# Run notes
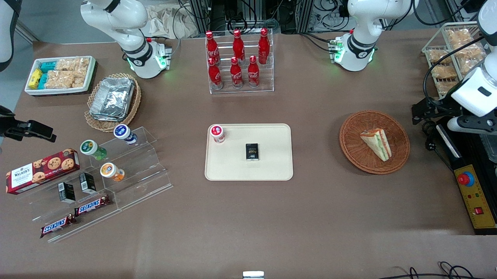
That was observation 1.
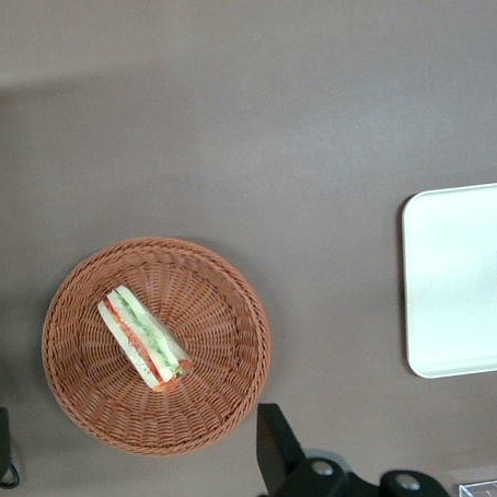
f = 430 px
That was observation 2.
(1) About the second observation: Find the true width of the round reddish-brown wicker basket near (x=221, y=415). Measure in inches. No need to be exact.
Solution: About 11 in across.
